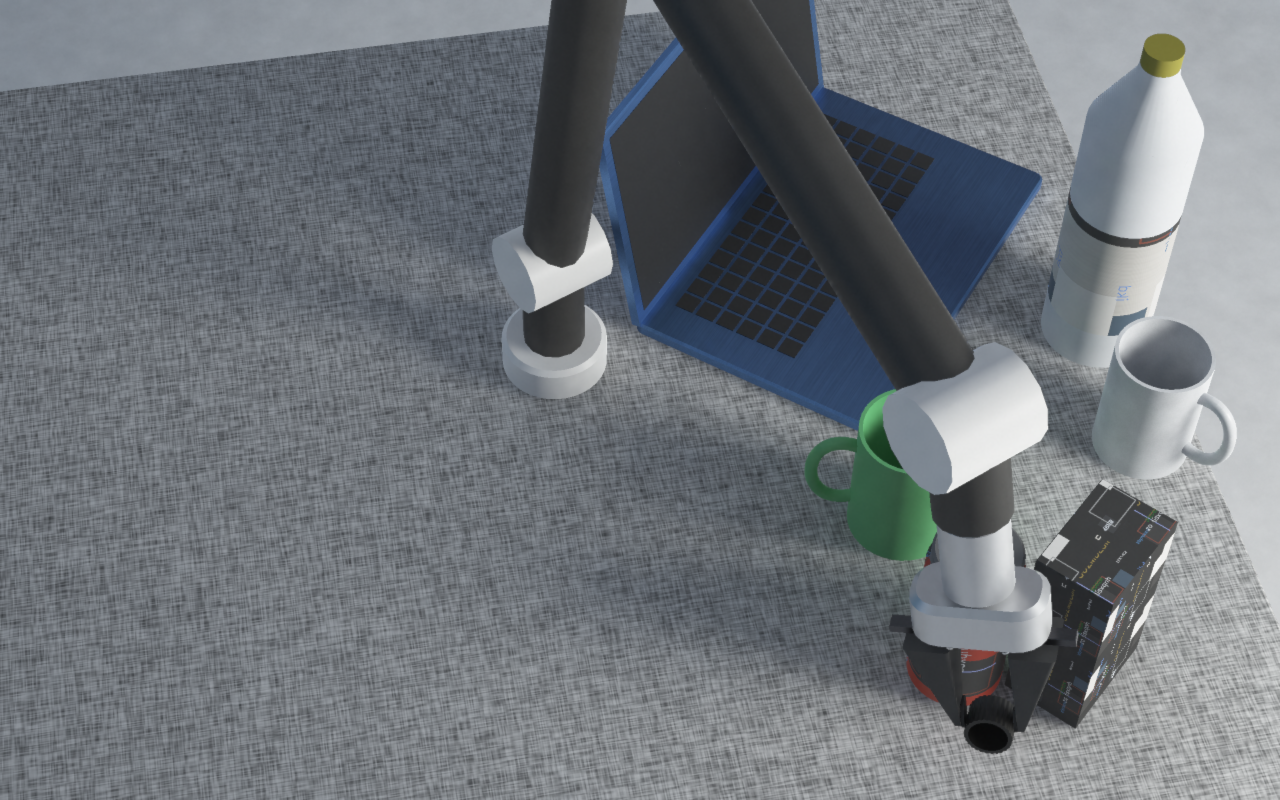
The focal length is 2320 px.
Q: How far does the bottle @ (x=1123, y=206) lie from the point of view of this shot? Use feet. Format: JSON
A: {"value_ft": 5.7}
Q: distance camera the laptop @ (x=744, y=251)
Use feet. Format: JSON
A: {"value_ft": 6.4}
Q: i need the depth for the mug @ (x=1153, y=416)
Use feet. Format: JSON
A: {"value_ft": 5.8}
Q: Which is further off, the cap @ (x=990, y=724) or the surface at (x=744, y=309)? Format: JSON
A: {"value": "surface at (x=744, y=309)"}
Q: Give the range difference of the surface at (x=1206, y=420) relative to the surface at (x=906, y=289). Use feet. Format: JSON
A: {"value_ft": 4.9}
